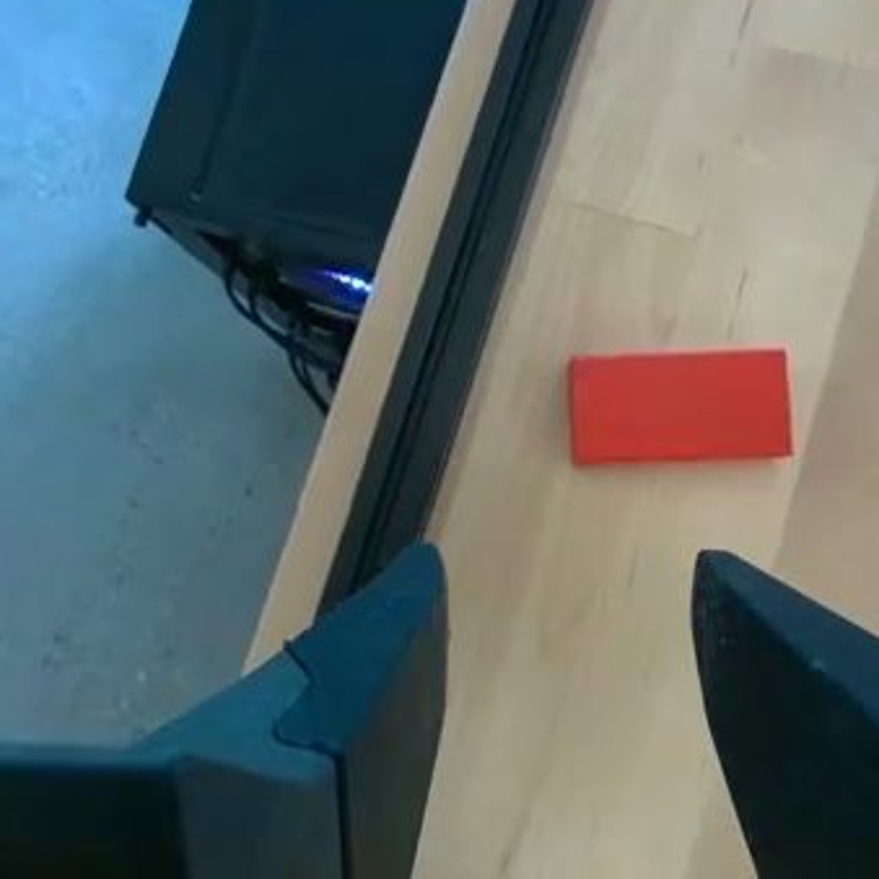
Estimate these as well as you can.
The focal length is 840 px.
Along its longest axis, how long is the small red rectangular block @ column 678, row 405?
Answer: 6.1 centimeters
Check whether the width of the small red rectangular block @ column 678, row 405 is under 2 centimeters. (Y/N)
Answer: N
